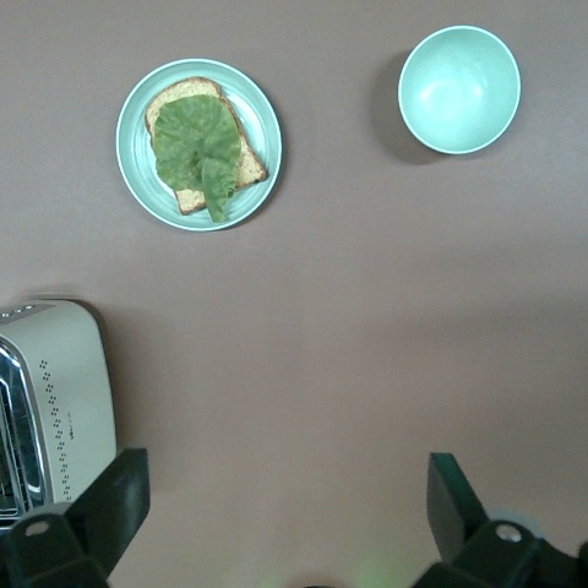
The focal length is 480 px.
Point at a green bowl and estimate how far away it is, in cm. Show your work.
Location: (459, 82)
Edges: (459, 26), (459, 153)
Size in the image = 153 − 26 = 127 px
Real size ≈ 13.5 cm
Distance from the camera = focal length × real size / size in the image = 480 × 13.5 / 127 = 51.0 cm
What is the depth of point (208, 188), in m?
0.559
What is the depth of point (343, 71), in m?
0.569
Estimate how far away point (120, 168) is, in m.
0.566
